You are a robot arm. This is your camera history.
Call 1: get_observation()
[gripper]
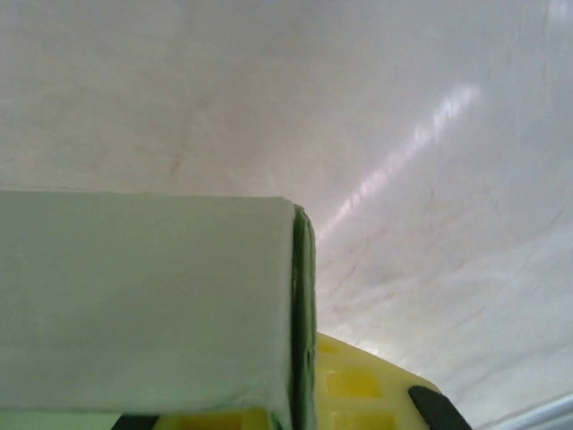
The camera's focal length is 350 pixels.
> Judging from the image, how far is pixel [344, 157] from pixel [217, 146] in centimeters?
4.5 centimeters
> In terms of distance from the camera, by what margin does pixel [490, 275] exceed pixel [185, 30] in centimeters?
4.8 centimeters
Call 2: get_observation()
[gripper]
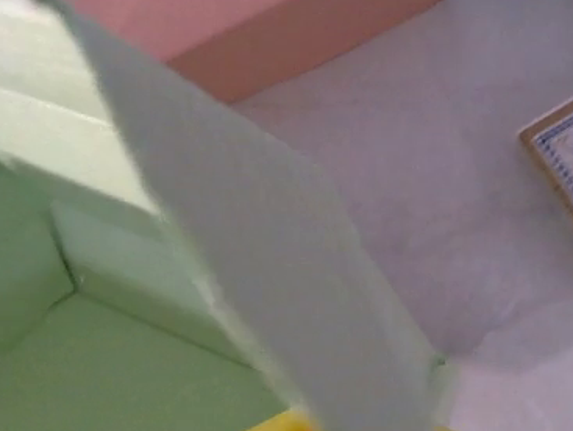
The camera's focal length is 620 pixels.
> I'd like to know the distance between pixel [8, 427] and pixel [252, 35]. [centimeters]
14.1 centimeters
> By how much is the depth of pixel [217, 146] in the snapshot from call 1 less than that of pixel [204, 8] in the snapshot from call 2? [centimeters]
6.2 centimeters
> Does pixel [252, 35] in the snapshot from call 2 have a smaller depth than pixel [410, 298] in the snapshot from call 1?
no
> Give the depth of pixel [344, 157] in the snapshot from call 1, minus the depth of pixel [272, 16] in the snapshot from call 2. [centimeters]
-5.8 centimeters
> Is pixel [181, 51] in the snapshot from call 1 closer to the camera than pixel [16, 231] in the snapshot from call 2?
yes
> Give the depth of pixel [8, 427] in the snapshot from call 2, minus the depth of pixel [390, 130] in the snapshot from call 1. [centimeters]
7.7 centimeters
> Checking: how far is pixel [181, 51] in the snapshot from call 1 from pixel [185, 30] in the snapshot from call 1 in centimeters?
0.6 centimeters
